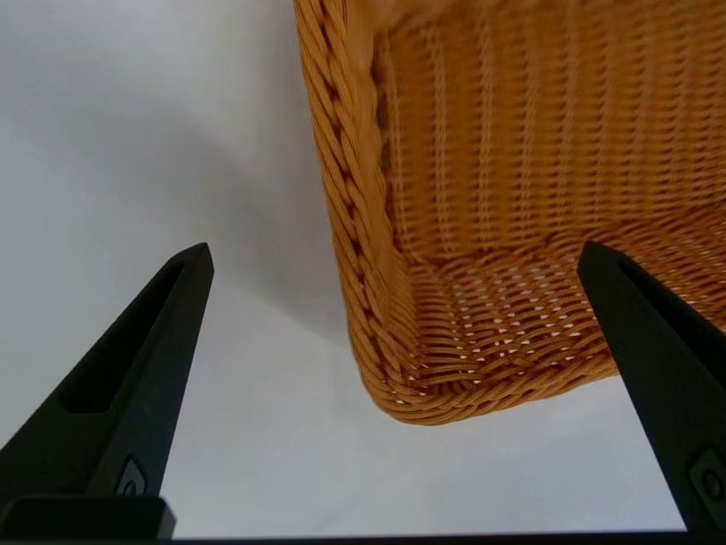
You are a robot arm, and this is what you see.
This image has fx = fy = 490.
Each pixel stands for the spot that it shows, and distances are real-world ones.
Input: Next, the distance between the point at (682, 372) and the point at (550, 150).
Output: roughly 0.200 meters
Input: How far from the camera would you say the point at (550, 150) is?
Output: About 0.259 meters.
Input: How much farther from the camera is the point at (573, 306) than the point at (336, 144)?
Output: 0.083 meters.
